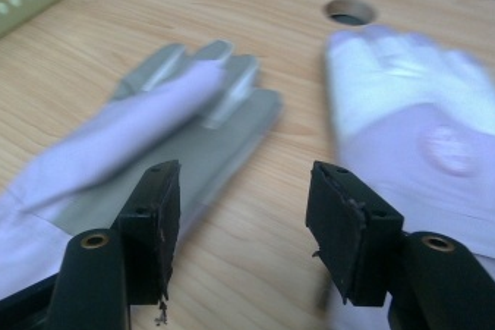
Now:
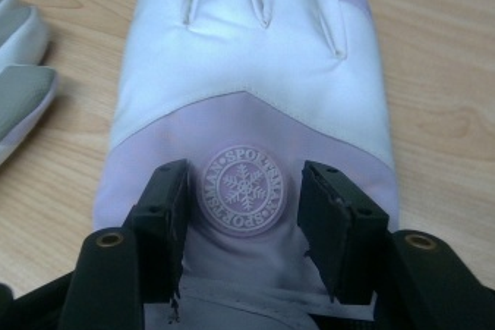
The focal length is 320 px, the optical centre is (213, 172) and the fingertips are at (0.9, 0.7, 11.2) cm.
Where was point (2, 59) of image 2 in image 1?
[246, 84]
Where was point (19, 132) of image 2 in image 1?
[267, 129]
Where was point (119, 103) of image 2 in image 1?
[345, 113]
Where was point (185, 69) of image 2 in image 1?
[390, 92]
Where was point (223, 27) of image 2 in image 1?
[407, 71]
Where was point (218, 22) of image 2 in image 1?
[403, 69]
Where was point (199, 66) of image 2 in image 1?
[400, 94]
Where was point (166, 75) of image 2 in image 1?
[378, 98]
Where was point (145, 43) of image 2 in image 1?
[354, 80]
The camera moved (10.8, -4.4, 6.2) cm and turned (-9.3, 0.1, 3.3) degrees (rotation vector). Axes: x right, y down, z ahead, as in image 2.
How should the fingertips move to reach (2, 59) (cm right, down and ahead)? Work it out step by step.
Same point in image 1: (246, 84)
Lens distortion: small
Without the rotation = (246, 84) rotated by (9.3, -0.1, -3.3) degrees = (240, 23)
Parallax in x = 240 − 2 = 238 px
Pixels from centre = 240 − 213 = 27 px
Depth = (focal length × move right − pixels from centre × move ahead) ÷ parallax = (320 × 10.8 − 27 × 6.2) ÷ 238 = (3456 − 167.4) ÷ 238 = 3288.6 ÷ 238 = 13.8 cm
Right of the camera = (x − centre x) × depth ÷ focal length = (2 − 213) × 13.8 ÷ 320 = -9.1 cm
Down from the camera = (y − centre y) × depth ÷ focal length = (59 − 172) × 13.8 ÷ 320 = -4.9 cm
Offset = (right, down, depth) − fingertips = (-9.1, -4.9, 13.8) − (0.9, 0.7, 11.2) = (-10.0, -5.6, 2.6) cm
Between the fingers? no
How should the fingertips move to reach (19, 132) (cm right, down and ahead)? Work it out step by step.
Same point in image 1: (267, 129)
Lens distortion: small
Without the rotation = (267, 129) rotated by (9.3, -0.1, -3.3) degrees = (264, 71)
Parallax in x = 264 − 19 = 245 px
Pixels from centre = 264 − 213 = 51 px
Depth = (focal length × move right − pixels from centre × move ahead) ÷ parallax = (320 × 10.8 − 51 × 6.2) ÷ 245 = (3456 − 316.2) ÷ 245 = 3139.8 ÷ 245 = 12.8 cm
Right of the camera = (x − centre x) × depth ÷ focal length = (19 − 213) × 12.8 ÷ 320 = -7.8 cm
Down from the camera = (y − centre y) × depth ÷ focal length = (132 − 172) × 12.8 ÷ 320 = -1.6 cm
Offset = (right, down, depth) − fingertips = (-7.8, -1.6, 12.8) − (0.9, 0.7, 11.2) = (-8.7, -2.3, 1.6) cm
Between the fingers? no
